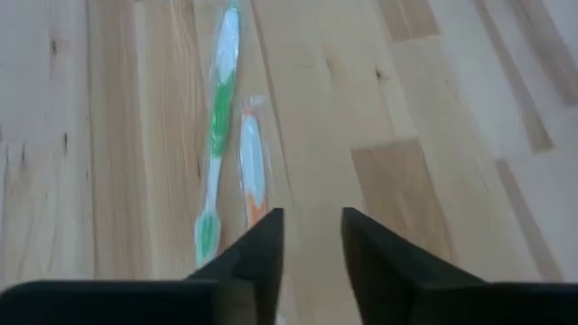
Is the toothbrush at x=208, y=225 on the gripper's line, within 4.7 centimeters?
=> Nope.
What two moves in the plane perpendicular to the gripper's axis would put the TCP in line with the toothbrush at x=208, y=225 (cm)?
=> 6.0 centimeters to the left and 3.9 centimeters down.
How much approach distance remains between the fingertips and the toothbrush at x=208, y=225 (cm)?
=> Roughly 5.7 centimeters.
